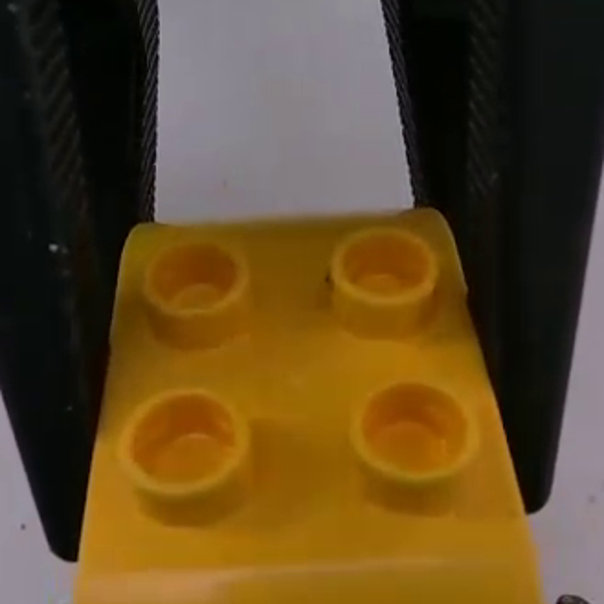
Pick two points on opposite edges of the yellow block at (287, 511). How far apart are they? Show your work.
Physical size ≈ 3.2 cm
Edge pixels: (87, 514), (522, 509)
Size in pixels = √((522 - 87)² + (514 - 509)²) = 435 px
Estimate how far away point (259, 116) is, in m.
0.184
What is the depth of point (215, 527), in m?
0.050
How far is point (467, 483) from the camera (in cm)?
5.2
